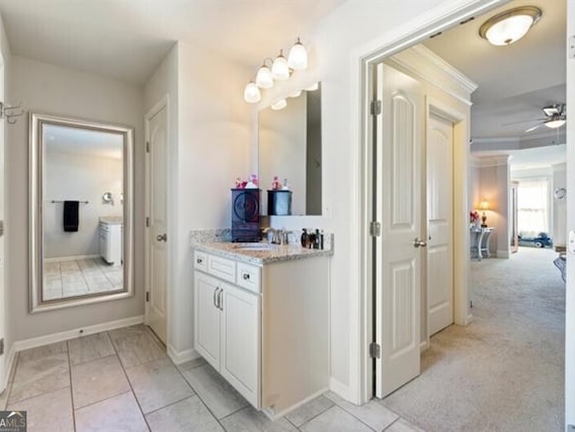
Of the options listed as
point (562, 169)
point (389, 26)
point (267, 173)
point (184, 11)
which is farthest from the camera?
point (562, 169)

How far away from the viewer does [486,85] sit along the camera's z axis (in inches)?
125

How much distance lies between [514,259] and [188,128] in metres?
8.16

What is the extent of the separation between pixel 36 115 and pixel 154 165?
3.33ft

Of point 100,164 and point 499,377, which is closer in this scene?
point 499,377

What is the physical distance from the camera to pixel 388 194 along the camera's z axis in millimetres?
1798

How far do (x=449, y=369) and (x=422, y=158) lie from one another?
1607mm

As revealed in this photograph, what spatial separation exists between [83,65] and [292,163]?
216cm

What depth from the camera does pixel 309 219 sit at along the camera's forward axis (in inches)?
82.3

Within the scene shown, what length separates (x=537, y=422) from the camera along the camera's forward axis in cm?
159

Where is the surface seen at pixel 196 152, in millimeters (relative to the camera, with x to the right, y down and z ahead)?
(-739, -515, 2356)

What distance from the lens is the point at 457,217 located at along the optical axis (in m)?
2.94

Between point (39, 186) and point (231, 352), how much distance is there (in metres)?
2.29

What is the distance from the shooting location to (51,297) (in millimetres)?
2623

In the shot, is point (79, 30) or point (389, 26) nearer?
point (389, 26)

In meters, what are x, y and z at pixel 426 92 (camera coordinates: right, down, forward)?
(1.18, -1.04, 2.44)

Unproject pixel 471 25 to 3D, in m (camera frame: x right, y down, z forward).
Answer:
(1.34, -1.38, 2.10)

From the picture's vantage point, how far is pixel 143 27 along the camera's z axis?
2.11 meters

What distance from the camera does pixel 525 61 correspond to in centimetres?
265

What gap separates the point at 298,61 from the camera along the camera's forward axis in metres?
2.01

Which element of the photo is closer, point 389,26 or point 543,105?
point 389,26

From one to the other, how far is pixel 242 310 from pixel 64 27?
240 cm

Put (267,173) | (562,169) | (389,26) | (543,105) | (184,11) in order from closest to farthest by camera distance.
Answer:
(389,26) → (184,11) → (267,173) → (543,105) → (562,169)
